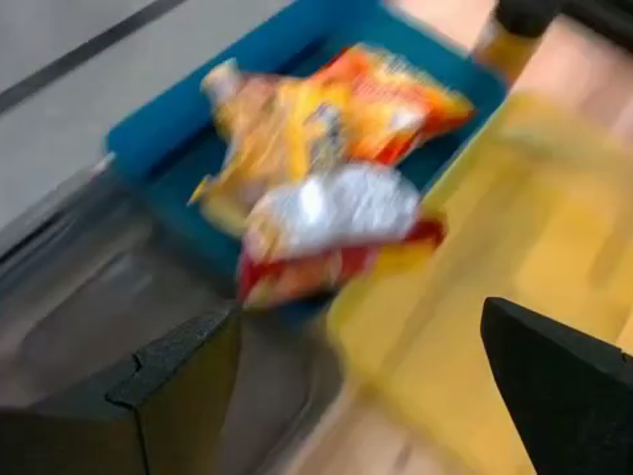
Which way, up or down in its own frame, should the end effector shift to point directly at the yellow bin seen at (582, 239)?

down

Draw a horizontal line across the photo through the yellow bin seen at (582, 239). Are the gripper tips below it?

yes

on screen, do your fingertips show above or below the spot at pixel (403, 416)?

above

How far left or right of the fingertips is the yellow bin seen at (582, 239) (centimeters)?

right 20.7 cm

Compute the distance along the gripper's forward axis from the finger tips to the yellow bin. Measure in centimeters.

24.2 cm

